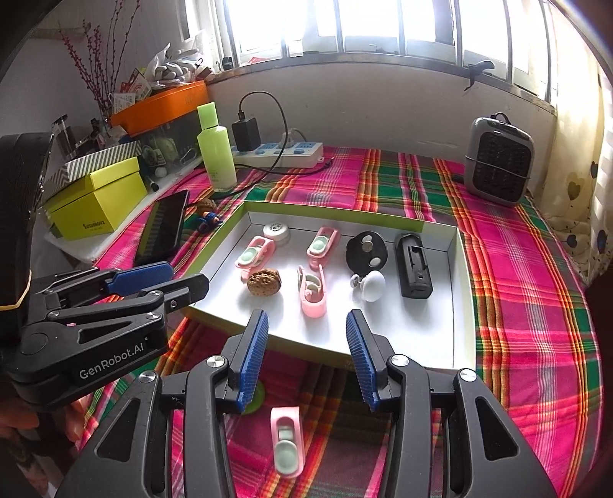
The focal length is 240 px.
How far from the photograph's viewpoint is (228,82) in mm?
483

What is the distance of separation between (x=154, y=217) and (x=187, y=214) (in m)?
0.060

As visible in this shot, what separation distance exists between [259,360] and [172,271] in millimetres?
123

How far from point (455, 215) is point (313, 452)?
1.037 ft

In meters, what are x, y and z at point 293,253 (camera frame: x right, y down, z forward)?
(-0.012, -0.004, 0.247)

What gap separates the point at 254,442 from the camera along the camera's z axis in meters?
0.123

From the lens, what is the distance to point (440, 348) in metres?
0.155

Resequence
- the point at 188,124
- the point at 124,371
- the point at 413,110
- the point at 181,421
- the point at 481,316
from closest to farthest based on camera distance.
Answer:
the point at 124,371, the point at 181,421, the point at 481,316, the point at 413,110, the point at 188,124

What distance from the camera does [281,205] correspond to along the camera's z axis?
0.844 ft

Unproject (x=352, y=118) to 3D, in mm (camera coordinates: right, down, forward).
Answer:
(114, -329, 482)

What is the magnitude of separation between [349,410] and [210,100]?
74.3 cm

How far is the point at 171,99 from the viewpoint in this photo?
1.252 ft

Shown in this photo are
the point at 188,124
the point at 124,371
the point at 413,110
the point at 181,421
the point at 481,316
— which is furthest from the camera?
the point at 188,124

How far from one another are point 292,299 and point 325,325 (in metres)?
0.039

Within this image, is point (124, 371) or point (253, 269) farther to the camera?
point (253, 269)

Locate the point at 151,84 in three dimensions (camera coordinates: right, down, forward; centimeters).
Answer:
(-34.9, -39.3, 33.9)

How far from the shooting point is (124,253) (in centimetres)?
29.6

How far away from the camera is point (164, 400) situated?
6.1 cm

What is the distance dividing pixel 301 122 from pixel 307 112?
0.032 m

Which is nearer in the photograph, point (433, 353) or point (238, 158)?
point (433, 353)

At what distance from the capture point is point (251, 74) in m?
0.461

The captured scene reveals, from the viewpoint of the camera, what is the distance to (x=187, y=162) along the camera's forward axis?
53.3cm
